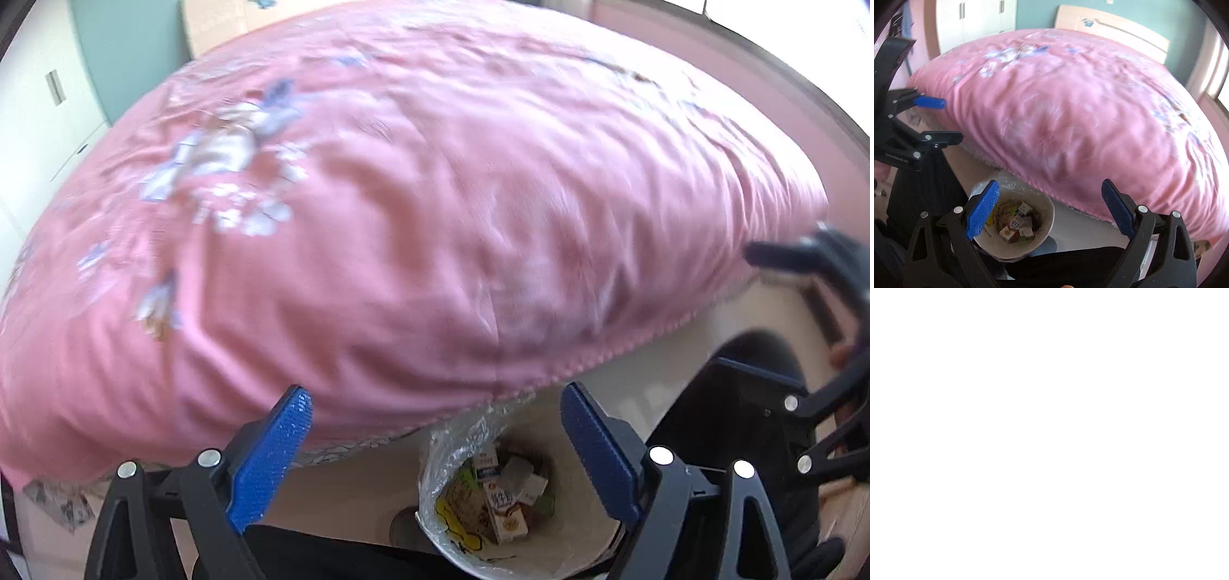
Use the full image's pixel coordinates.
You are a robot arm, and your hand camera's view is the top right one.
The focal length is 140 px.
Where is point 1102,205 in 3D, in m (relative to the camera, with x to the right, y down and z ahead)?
(0.096, 0.109, 0.216)

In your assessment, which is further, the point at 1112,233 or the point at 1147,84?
the point at 1112,233

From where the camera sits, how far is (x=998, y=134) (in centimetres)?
22.6

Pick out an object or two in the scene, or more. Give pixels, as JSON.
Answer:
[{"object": "pale headboard", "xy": [1113, 29]}]

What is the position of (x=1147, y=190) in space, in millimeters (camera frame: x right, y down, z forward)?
(153, 71, 164)

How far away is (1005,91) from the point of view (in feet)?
0.745

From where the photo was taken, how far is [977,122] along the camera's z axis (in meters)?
0.233

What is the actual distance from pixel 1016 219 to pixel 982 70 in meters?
0.559

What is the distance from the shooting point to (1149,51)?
1236mm

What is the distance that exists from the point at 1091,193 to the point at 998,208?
439 millimetres

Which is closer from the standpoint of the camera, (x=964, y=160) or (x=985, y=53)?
(x=985, y=53)

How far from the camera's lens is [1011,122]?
0.216m

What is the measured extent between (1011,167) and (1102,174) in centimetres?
17.7

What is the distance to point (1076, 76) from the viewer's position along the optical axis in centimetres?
27.1

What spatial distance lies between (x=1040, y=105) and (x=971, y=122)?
0.483 feet

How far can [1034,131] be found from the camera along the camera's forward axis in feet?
0.684

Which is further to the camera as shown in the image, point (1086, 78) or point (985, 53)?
point (985, 53)

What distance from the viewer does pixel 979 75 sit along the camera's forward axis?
0.838 ft
